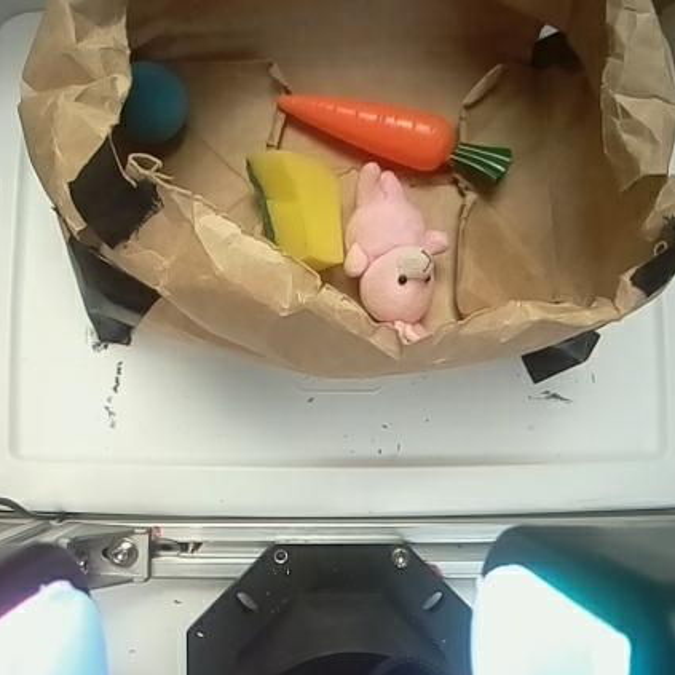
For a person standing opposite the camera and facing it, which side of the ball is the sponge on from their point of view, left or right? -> left
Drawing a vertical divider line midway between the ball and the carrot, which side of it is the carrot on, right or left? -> right
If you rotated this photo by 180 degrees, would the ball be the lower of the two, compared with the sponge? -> yes
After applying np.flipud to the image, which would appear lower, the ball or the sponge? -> the ball
